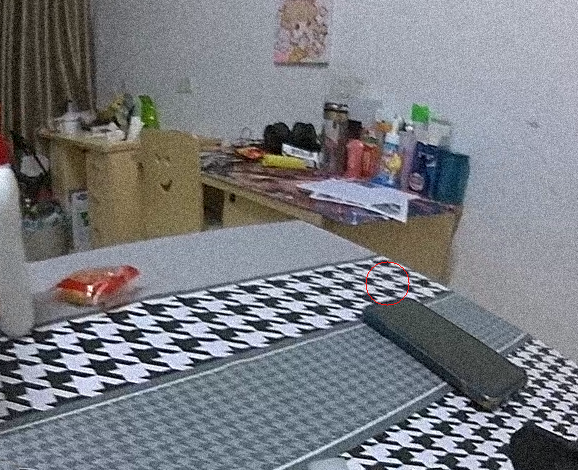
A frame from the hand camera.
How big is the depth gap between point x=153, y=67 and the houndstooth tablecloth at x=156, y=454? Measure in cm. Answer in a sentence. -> Point x=153, y=67 sits 228.1 centimetres further back.
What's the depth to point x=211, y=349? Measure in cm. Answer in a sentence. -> I'd estimate 33.2 centimetres.
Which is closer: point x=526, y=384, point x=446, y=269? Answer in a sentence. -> Point x=526, y=384 is closer.
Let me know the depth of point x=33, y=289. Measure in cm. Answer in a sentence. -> The depth is 39.4 centimetres.
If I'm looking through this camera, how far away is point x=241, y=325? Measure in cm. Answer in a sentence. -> The camera is 37.2 centimetres from point x=241, y=325.
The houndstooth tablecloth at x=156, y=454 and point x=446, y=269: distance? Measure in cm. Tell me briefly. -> 116.2 centimetres or so.
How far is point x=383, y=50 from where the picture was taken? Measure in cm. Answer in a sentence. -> I'd say 130.0 centimetres.
